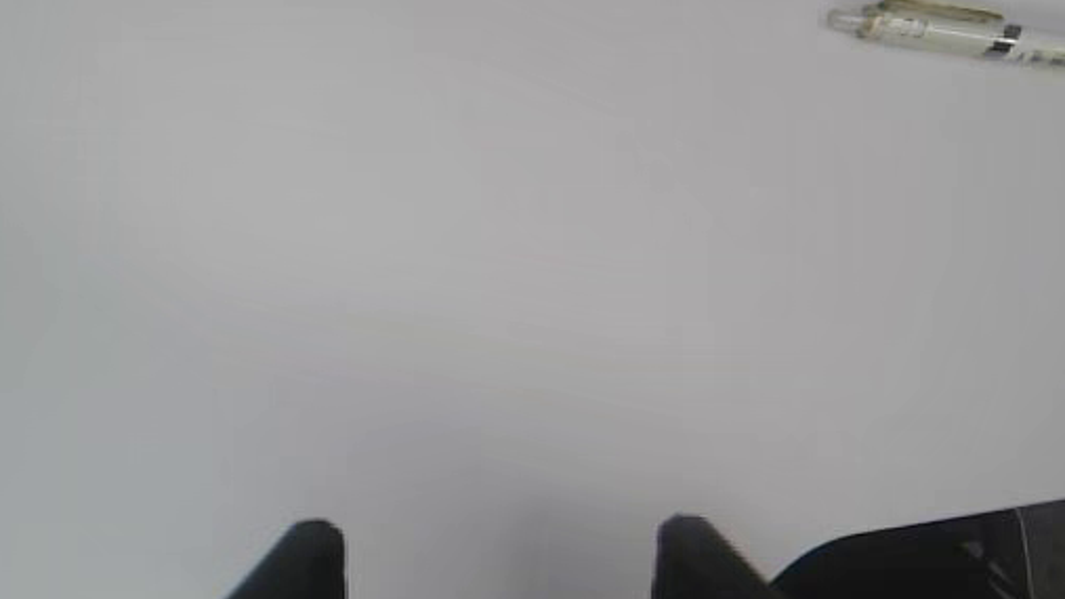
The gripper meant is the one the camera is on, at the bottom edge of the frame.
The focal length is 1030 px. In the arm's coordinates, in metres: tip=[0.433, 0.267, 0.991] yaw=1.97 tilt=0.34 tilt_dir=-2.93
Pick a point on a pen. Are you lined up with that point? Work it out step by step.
Pen: at (940, 28)
Where the gripper would land: (446, 395)
Error right in the image ~ 0.161 m
Error up in the image ~ 0.123 m
Image right, in the arm's axes = (cos(yaw), sin(yaw)) = (cos(1.97), sin(1.97)) = (-0.389, 0.921)
Image up, in the arm's axes = (-sin(yaw), cos(yaw)) = (-0.921, -0.389)
Move = error right * image right + error up * image up = 0.161 * (-0.389, 0.921) + 0.123 * (-0.921, -0.389) = (-0.176, 0.100) m
Goal = tip + move = (0.433, 0.267) + (-0.176, 0.100) = (0.257, 0.367) m
Distance to move = sqrt((-0.176)**2 + 0.100**2) = 0.202 m
Lined up (within 0.02 m)? 0.202 >= 0.02, so no
